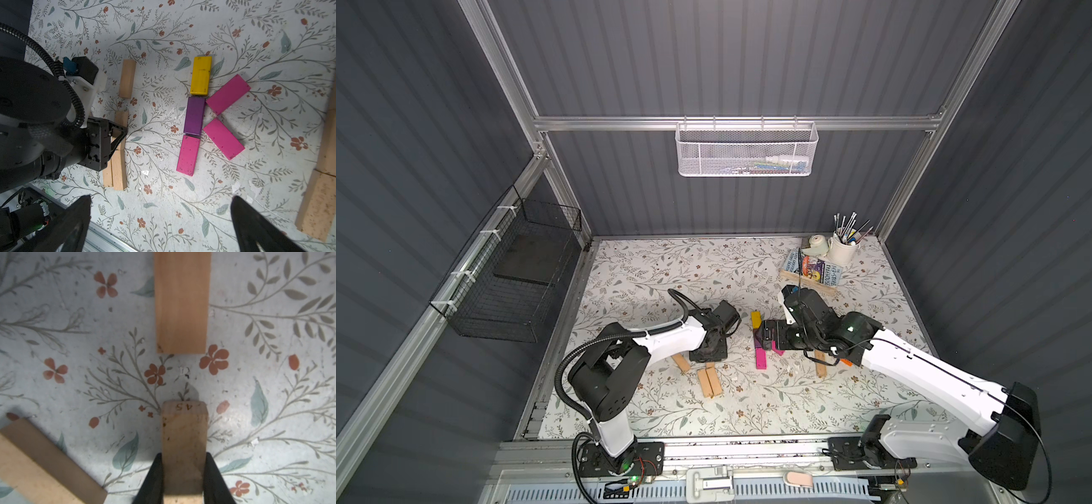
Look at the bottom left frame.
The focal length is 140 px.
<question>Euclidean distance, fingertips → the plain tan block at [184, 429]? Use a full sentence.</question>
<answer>The distance from the fingertips to the plain tan block at [184, 429] is 3.2 centimetres.</answer>
